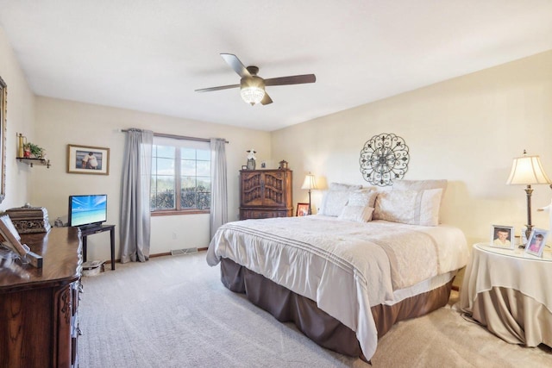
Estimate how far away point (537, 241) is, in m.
2.152
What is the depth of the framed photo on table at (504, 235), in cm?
240.0
